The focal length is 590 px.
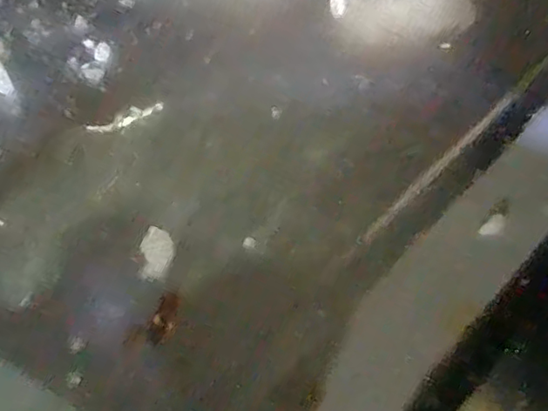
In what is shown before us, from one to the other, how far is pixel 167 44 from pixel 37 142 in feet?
0.393

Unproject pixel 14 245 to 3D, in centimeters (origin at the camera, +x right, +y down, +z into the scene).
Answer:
(-15.6, 2.4, 35.1)

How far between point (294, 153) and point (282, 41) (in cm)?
10.4

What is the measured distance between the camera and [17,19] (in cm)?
46.9

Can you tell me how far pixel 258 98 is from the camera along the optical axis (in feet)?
1.303

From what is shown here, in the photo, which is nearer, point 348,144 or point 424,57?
point 348,144

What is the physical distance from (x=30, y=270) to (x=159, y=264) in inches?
2.99

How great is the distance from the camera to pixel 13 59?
43.9 cm

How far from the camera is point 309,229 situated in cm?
34.3

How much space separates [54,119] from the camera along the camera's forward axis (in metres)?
0.404

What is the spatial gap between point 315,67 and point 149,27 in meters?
0.137

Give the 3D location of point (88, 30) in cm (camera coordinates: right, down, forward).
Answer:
(-14.4, -13.6, 45.4)

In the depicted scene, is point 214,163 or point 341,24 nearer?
point 214,163

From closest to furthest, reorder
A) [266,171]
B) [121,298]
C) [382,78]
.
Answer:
[121,298]
[266,171]
[382,78]

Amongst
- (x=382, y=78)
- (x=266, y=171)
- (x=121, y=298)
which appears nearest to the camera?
(x=121, y=298)

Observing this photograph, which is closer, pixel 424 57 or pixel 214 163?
pixel 214 163

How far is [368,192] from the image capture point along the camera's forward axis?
0.354m

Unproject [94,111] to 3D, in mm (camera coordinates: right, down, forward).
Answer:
(-125, -65, 408)

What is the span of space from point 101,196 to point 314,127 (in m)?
0.142

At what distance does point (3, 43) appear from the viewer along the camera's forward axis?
45.0 cm

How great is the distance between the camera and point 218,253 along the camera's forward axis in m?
0.334

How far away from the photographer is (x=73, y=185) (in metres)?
0.371

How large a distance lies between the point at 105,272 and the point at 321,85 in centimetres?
19.0
